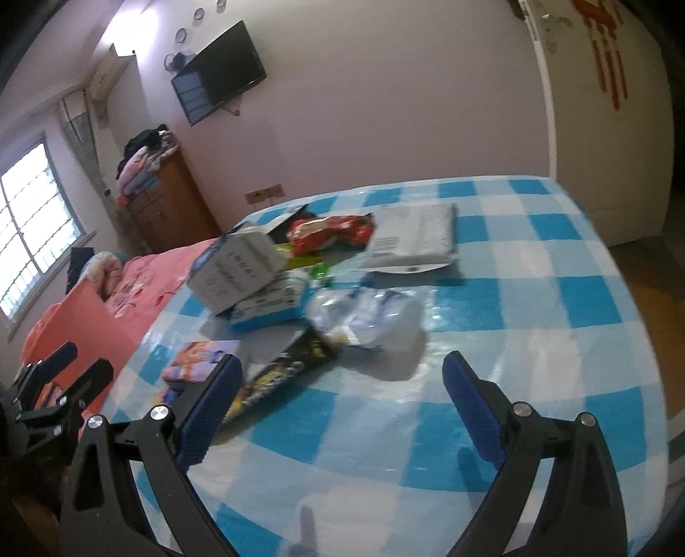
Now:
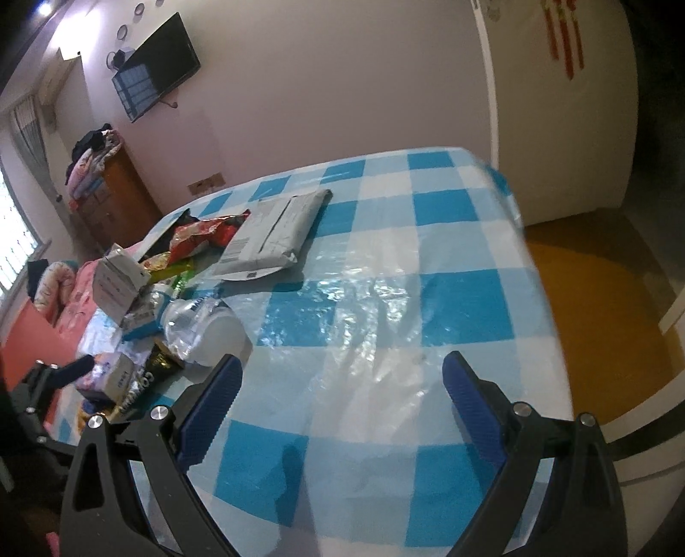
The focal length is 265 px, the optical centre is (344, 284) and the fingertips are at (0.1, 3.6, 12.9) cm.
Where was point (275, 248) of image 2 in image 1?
[435, 246]
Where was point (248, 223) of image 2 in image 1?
[385, 223]
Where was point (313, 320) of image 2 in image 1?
[483, 310]
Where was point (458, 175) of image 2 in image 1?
[556, 201]
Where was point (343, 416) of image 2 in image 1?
[531, 381]
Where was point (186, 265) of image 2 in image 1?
[317, 257]
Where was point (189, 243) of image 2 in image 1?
[323, 235]
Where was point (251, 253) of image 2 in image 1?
[408, 249]
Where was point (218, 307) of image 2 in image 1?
[397, 295]
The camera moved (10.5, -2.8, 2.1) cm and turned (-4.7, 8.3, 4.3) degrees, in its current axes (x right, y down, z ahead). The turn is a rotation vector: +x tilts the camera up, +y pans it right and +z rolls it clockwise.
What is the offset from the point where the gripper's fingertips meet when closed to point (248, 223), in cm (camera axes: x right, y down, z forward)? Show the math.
Match in image 1: (385, 223)
Lens distortion: too large to triangulate
Depth ≈ 27.4 cm
Right of the camera ≈ -10.7 cm
Down from the camera ≈ -6.8 cm
Offset = (right, down, depth) - fingertips = (-10.7, -6.8, 27.4) - (0.1, 3.6, 12.9) = (-10.8, -10.4, 14.5) cm
Between the fingers? no
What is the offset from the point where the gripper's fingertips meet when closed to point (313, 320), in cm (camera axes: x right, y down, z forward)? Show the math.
Match in image 1: (483, 310)
Lens distortion: too large to triangulate
Depth ≈ 18.2 cm
Right of the camera = (x - centre x) · depth / focal length = (313 - 344) · 18.2 / 265 = -2.1 cm
Down from the camera = (y - centre y) · depth / focal length = (320 - 284) · 18.2 / 265 = 2.5 cm
Offset = (right, down, depth) - fingertips = (-2.1, 2.5, 18.2) - (0.1, 3.6, 12.9) = (-2.2, -1.1, 5.3) cm
Between the fingers? no
